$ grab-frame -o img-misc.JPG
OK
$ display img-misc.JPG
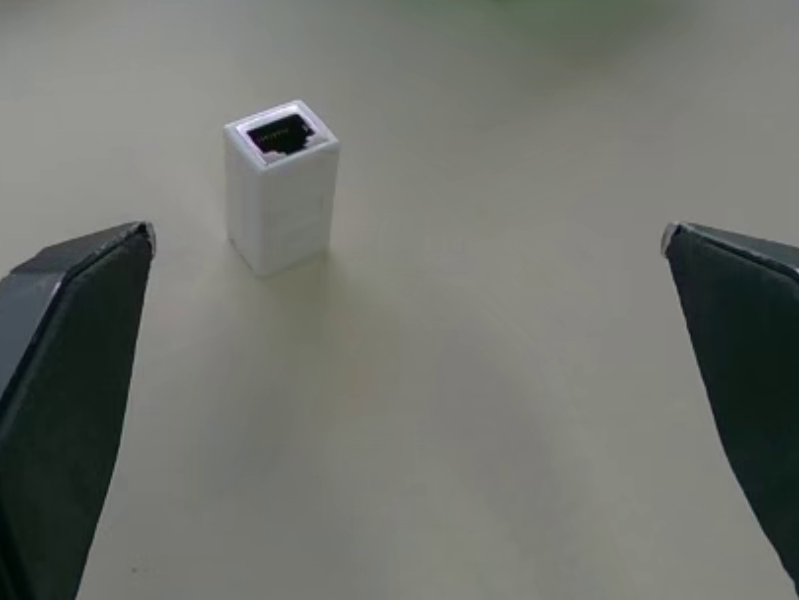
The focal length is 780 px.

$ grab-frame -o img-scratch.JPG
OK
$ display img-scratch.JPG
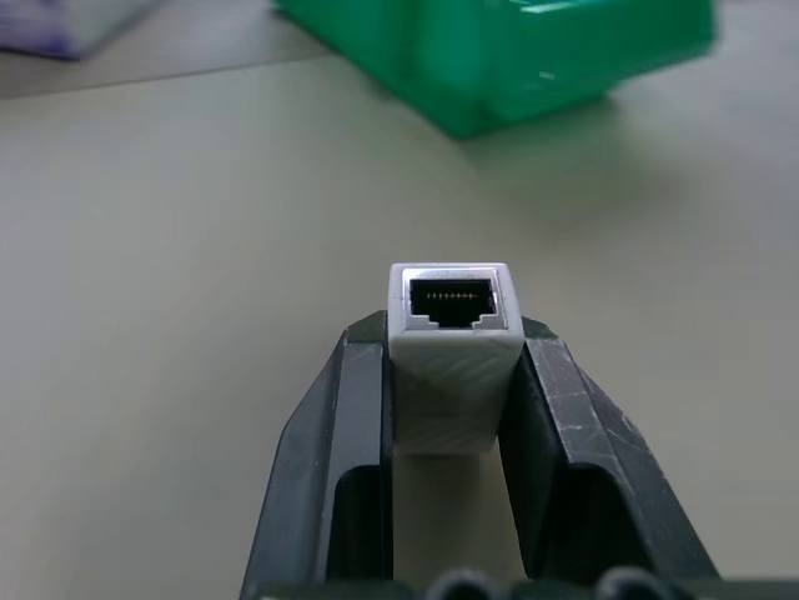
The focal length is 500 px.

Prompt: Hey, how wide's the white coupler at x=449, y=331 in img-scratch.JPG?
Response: Looks like 1.9 centimeters.

